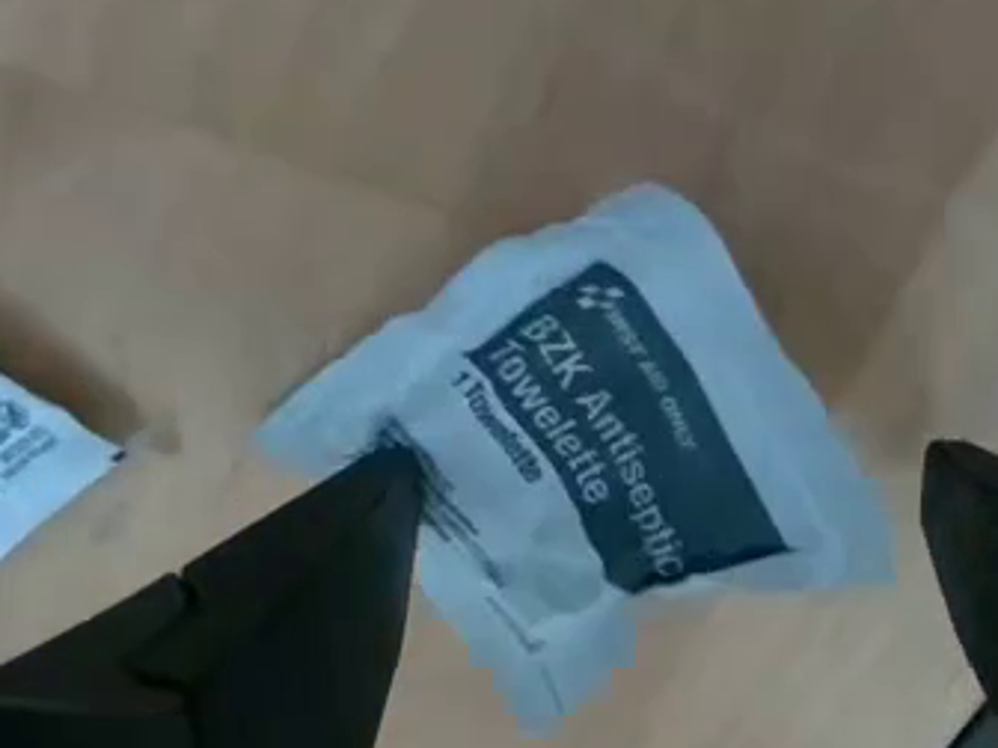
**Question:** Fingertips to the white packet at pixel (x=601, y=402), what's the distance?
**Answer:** 1.5 cm

